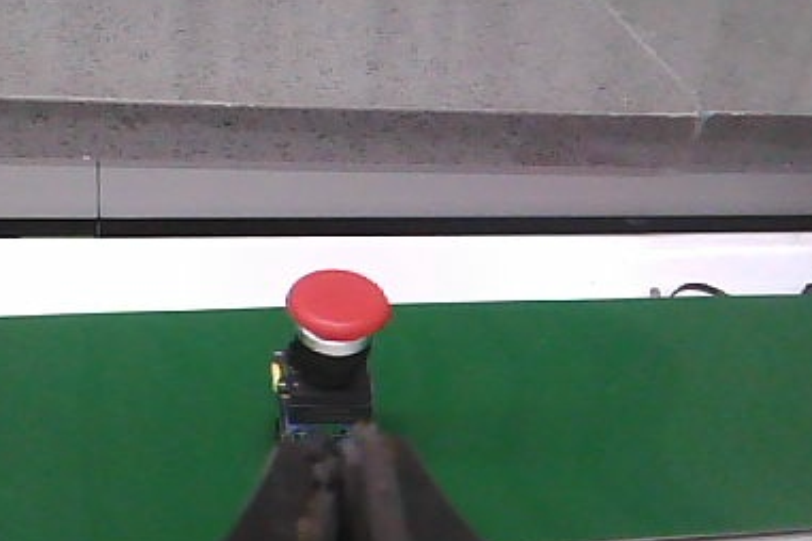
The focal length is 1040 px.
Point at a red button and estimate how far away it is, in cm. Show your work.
Location: (339, 305)
Opposite edges: (288, 306), (391, 306)
Size in pixels = 391 - 288 = 103 px
Real size ≈ 3.8 cm
Distance = focal length * real size / size in pixels = 1040 * 3.8 / 103 = 38.4 cm
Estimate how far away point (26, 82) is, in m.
0.595
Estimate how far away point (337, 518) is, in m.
0.110
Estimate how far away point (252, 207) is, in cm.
66.0
